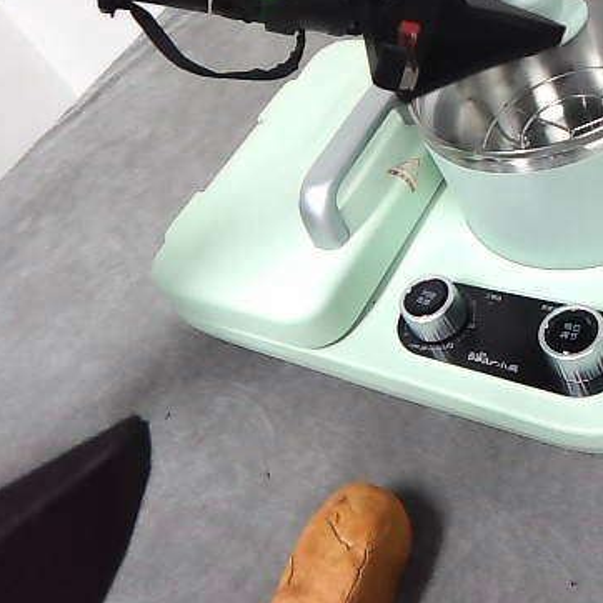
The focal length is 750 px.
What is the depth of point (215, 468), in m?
0.490
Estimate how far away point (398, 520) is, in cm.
38.5
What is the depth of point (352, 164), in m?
0.439
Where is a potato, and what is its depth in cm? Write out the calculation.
Pixel: (338, 572)
Endpoints: (292, 555), (393, 602)
Apparent size = √((393 − 292)² + (602 − 555)²) = 111 px
True size ≈ 5.6 cm
Depth = focal length × true size / apparent size = 750 × 5.6 / 111 = 37.8 cm
